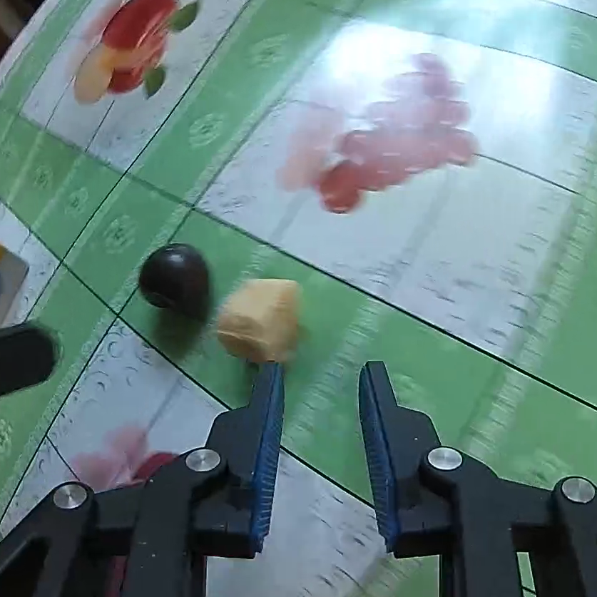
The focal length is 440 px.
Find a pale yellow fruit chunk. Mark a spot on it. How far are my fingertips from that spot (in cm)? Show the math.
Where the fingertips would meet: at (315, 384), depth: about 12.9 cm
Pale yellow fruit chunk: at (258, 318), depth: about 13.6 cm
Forward = object depth - fingertip depth = 13.6 - 12.9 = 0.7 cm
Right of the fingertips: about -1.8 cm
Down from the fingertips: about -1.9 cm
Straight-line distance = sqrt(forward^2 + right^2 + down^2) = sqrt(0.7^2 + (-1.8)^2 + (-1.9)^2) = 2.7 cm
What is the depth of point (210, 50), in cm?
22.9
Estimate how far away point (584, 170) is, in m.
0.143
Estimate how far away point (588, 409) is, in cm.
11.1
